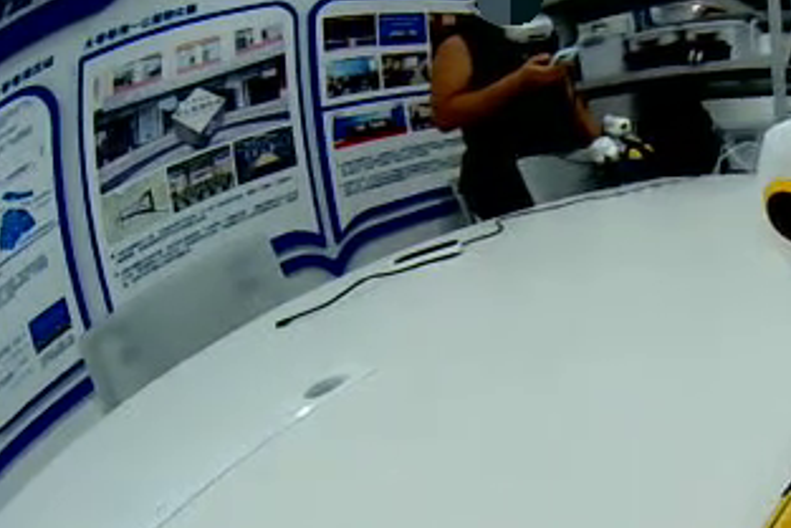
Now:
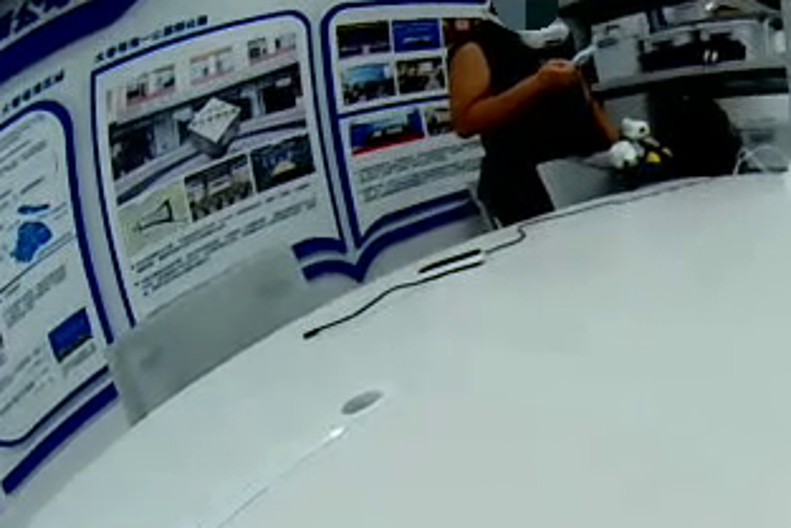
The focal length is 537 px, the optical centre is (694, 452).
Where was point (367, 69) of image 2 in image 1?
[353, 62]
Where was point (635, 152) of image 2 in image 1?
[616, 148]
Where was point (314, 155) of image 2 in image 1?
[297, 147]
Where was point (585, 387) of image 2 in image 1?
[554, 373]
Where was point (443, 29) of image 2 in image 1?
[429, 23]
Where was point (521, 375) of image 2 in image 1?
[491, 361]
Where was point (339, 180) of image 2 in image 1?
[321, 173]
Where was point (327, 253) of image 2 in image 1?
[306, 248]
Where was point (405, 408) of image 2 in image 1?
[372, 393]
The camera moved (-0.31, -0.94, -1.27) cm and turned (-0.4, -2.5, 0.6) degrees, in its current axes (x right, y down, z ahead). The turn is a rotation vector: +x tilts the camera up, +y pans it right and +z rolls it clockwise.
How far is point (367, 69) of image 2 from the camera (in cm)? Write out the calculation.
Same point in image 1: (353, 62)
Lens distortion: too large to triangulate
Depth ≈ 147.2 cm
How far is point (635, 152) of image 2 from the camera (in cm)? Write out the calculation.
Same point in image 1: (616, 148)
Lens distortion: too large to triangulate
Depth ≈ 141.2 cm
